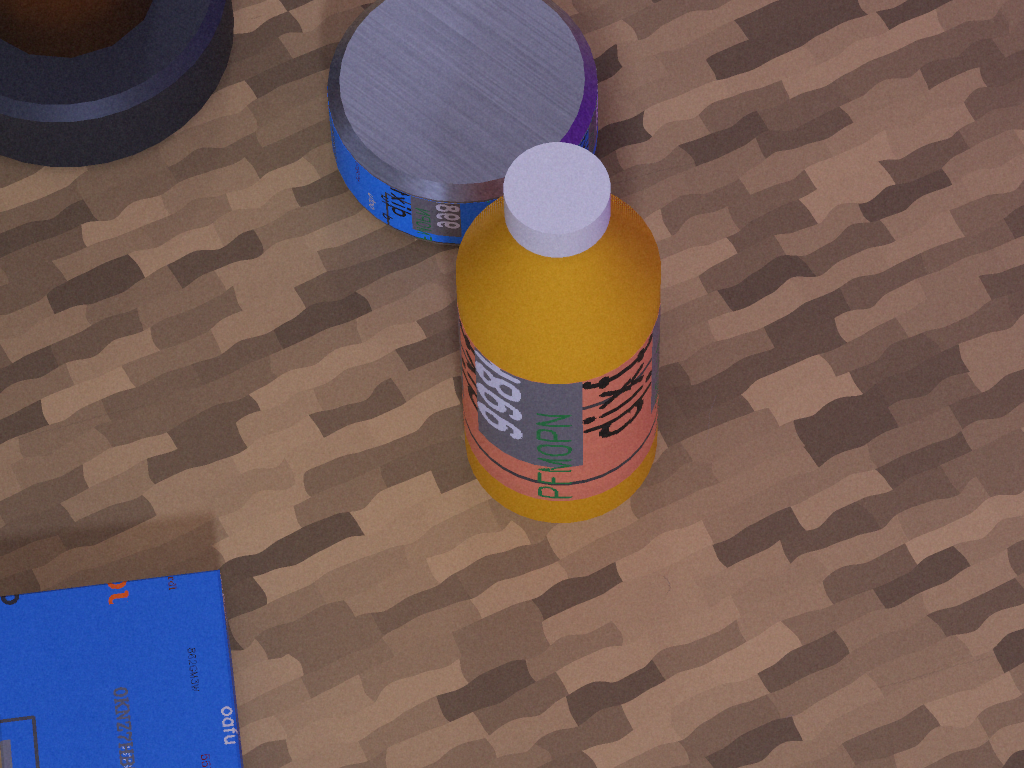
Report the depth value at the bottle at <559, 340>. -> 1.29 metres
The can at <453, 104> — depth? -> 1.41 metres
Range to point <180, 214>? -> 1.44 metres
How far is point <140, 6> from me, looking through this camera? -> 1.42 metres
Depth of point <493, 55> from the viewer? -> 1.42 metres
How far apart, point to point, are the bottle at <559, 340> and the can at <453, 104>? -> 0.15 metres
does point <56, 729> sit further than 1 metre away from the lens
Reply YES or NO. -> YES
